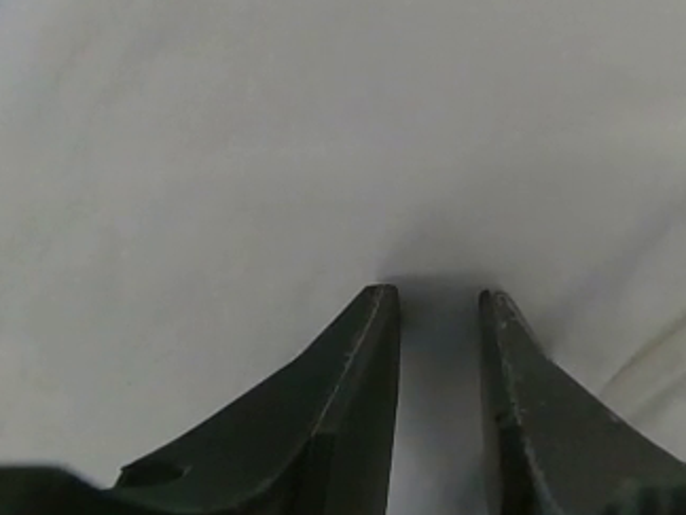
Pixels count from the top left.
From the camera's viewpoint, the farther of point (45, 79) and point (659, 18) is point (45, 79).
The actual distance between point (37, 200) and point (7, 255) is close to 1.3 cm.
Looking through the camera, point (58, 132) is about 15.8 cm away.
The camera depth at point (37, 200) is 16.3 cm.
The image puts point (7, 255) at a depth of 16.8 cm.
